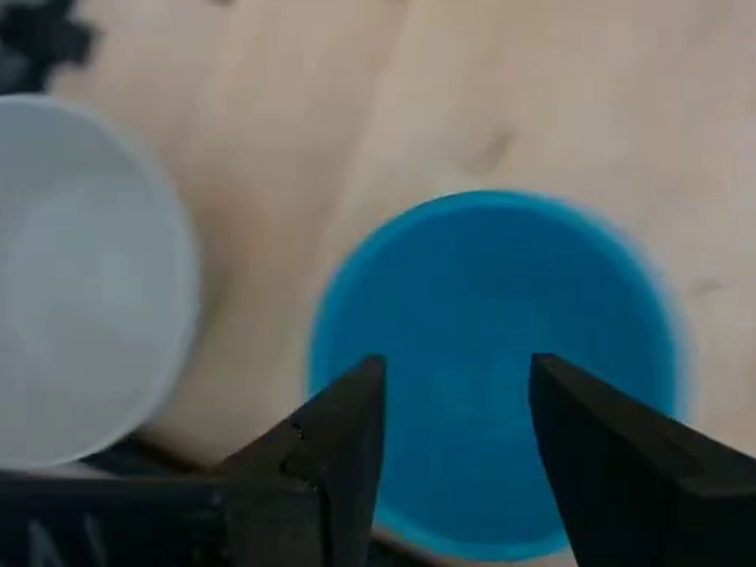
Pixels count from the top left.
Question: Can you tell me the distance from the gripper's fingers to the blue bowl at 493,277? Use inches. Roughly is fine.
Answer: The fingertips are 6in from the blue bowl at 493,277.

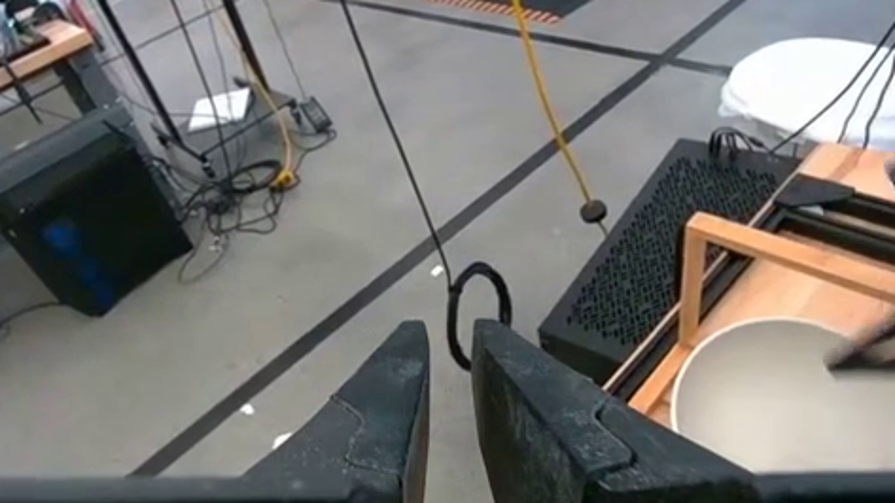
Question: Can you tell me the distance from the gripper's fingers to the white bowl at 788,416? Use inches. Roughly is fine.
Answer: The fingertips are 17in from the white bowl at 788,416.

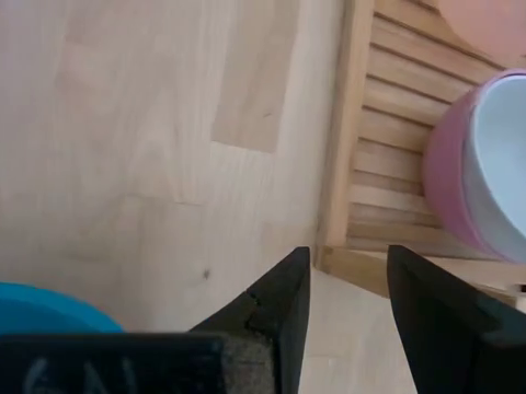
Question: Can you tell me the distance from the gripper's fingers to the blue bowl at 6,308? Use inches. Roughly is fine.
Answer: The fingertips are 6in from the blue bowl at 6,308.

